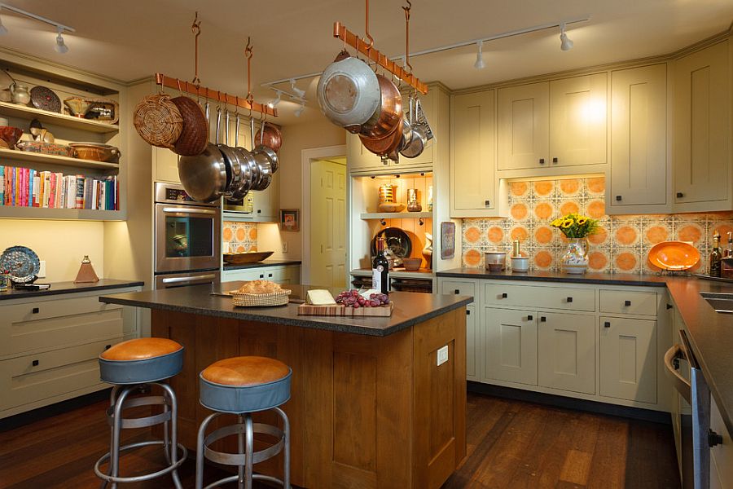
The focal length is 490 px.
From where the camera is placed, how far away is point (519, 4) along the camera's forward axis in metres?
2.73

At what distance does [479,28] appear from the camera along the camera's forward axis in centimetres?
307

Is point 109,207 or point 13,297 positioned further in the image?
point 109,207

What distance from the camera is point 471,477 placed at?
2555 mm

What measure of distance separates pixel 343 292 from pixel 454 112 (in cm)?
249

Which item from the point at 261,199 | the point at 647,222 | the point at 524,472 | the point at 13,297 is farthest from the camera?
the point at 261,199

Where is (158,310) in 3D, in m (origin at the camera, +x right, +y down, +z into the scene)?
(-1.24, 0.40, 2.90)

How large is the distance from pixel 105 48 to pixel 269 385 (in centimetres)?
281

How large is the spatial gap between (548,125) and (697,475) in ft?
9.71

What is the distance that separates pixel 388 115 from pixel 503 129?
2.20 meters

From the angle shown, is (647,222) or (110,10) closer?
(110,10)

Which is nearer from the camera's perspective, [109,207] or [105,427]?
[105,427]

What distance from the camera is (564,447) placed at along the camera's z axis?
115 inches

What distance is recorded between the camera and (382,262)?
98.0 inches

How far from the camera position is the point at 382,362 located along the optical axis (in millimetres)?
2125

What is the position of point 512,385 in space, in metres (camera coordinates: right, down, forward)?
(1.14, 1.09, 3.79)

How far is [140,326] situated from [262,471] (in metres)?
2.11

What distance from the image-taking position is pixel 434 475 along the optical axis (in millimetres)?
2291

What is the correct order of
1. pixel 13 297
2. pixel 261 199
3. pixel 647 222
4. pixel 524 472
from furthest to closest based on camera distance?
pixel 261 199 > pixel 647 222 > pixel 13 297 > pixel 524 472

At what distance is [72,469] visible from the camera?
104 inches

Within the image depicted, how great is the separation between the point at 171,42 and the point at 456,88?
2.30 metres

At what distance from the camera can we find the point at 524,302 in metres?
3.74

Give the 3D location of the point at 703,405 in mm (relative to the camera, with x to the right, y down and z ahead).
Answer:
(984, 470, 1424)
